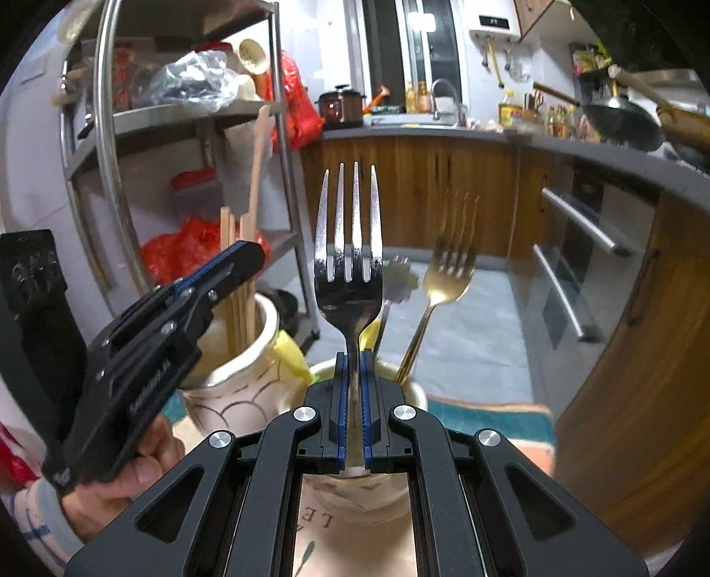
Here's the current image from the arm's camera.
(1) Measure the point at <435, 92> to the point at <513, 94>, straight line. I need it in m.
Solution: The actual distance between the point at <435, 92> and the point at <513, 94> is close to 0.55 m.
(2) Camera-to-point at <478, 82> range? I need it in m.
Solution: From the viewpoint of this photo, the point at <478, 82> is 1.28 m away.
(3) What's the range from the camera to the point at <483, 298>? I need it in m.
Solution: From the lens, the point at <483, 298> is about 1.24 m away.
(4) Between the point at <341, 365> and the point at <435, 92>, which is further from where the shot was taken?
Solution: Out of the point at <435, 92> and the point at <341, 365>, the one further from the camera is the point at <435, 92>.
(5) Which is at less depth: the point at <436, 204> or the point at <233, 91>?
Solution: For the point at <436, 204> versus the point at <233, 91>, closer to the camera is the point at <233, 91>.
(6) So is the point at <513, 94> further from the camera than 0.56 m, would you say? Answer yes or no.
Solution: Yes.
